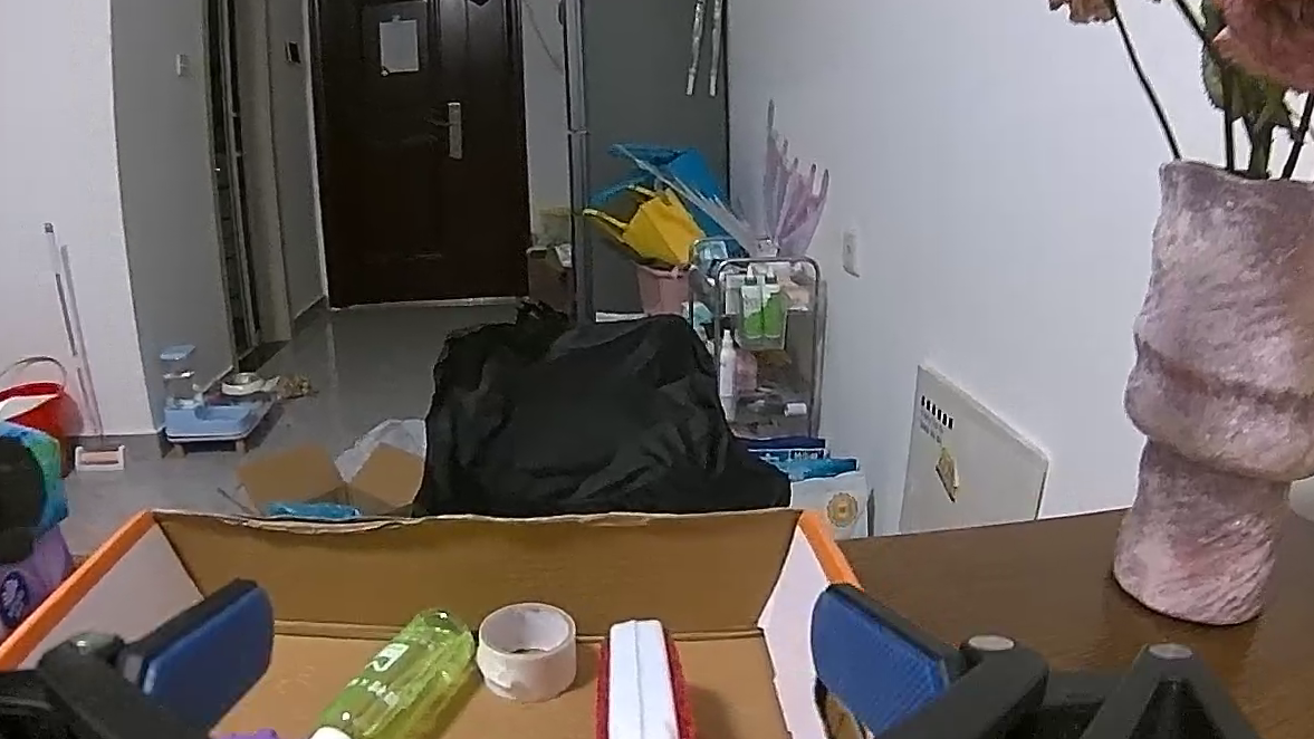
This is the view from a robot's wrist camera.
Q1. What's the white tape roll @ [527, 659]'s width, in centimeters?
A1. It's about 4 cm across.

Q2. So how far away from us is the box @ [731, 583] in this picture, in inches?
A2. Depth: 15 in.

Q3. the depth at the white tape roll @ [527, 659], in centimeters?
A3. 35 cm.

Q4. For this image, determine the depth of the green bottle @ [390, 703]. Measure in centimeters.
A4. Roughly 32 cm.

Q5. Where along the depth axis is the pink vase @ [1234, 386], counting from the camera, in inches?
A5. Around 12 in.

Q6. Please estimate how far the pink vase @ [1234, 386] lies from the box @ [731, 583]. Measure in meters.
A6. approx 0.28 m

